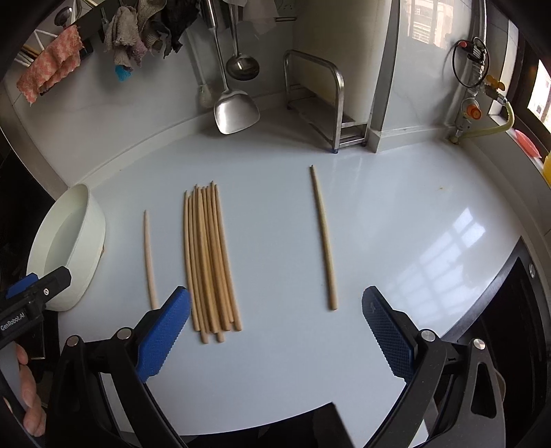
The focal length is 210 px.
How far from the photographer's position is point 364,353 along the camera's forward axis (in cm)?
19.7

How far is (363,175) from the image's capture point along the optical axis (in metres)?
0.330

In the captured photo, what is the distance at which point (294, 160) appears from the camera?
36.1cm

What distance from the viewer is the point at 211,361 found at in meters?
0.207

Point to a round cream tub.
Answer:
(90,237)

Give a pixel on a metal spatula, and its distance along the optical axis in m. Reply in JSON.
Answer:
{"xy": [236, 110], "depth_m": 0.381}

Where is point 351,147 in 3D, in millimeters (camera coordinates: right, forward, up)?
(143, 370, 167)

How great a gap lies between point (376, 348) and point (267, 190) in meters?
0.271

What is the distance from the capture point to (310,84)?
0.371 meters

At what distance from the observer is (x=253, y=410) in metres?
0.173

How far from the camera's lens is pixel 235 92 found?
36.5cm

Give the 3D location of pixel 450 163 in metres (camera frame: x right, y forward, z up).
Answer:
(0.391, 0.338, 0.156)

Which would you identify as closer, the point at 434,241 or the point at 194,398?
the point at 194,398

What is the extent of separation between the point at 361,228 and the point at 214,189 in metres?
0.241

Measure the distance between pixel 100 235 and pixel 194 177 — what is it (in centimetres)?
21.5

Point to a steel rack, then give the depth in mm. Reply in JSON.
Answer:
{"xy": [317, 103], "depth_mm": 433}

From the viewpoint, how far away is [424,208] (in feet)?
0.939

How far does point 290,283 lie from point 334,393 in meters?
0.145

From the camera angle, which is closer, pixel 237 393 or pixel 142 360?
pixel 142 360

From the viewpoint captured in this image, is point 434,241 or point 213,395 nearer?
point 213,395
